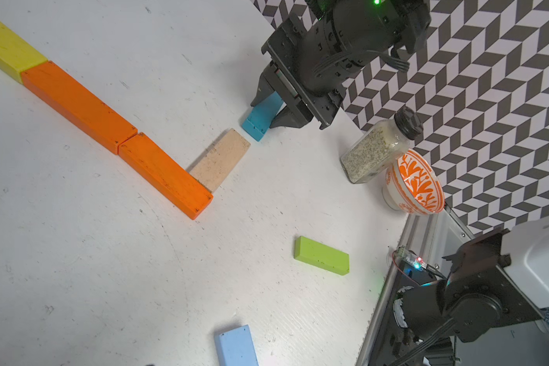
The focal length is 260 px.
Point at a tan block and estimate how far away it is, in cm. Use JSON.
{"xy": [221, 165], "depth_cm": 28.7}
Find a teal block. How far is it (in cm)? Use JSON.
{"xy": [258, 123], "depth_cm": 34.0}
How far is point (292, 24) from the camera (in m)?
0.277
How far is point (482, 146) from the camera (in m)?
0.475
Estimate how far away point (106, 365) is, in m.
0.184
